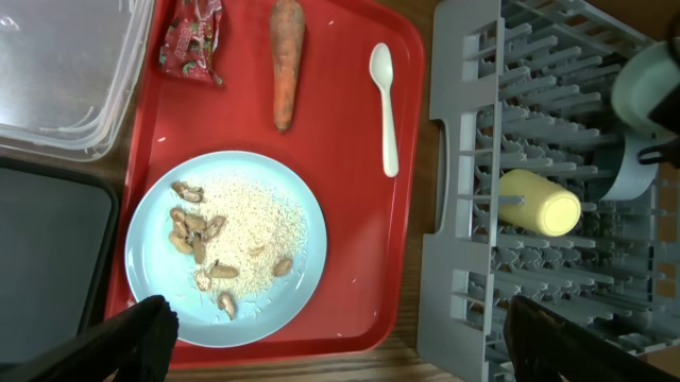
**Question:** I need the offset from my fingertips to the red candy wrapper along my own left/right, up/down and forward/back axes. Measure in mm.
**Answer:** The fingertips need to go 137 mm to the left, 50 mm up and 260 mm forward.

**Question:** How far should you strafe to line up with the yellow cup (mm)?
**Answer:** 240 mm to the right.

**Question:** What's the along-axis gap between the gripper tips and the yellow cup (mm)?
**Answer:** Roughly 273 mm ahead of the tips.

